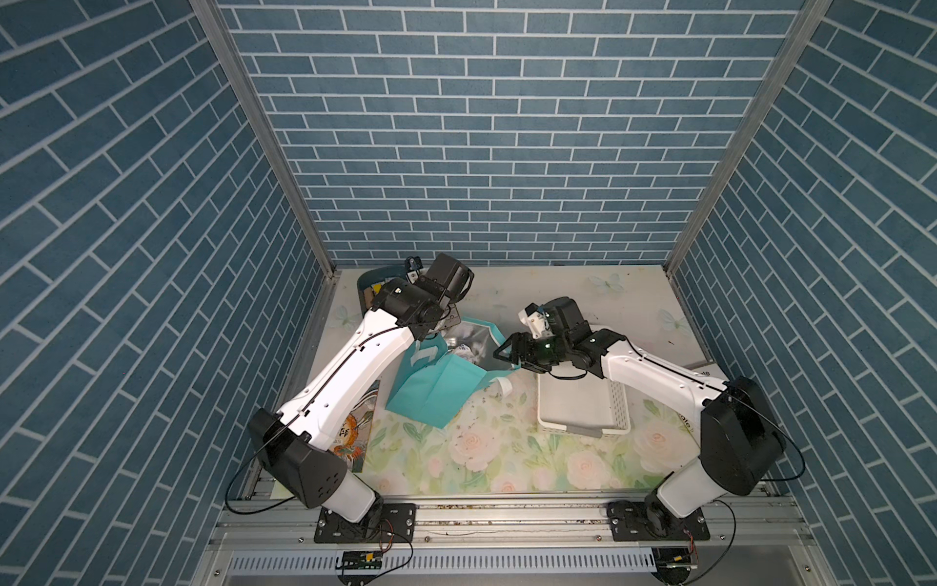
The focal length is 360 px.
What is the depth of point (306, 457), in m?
0.392
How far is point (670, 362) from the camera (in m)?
0.551
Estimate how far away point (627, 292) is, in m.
1.183
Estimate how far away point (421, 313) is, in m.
0.501
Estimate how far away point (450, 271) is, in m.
0.560
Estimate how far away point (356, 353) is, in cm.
46.0
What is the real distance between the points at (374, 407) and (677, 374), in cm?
70.6
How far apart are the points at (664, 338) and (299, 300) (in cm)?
111.0
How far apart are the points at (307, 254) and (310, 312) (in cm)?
18.7
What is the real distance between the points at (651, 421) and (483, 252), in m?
0.711
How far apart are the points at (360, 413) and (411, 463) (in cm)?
18.1
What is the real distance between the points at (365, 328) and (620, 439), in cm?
68.8
